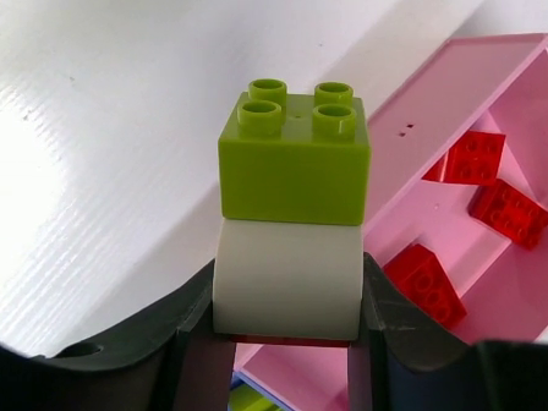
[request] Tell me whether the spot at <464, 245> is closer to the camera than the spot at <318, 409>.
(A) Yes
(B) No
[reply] B
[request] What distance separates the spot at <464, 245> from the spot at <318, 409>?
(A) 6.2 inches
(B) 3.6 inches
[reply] A
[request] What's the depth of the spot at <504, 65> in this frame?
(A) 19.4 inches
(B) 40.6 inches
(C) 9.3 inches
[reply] C
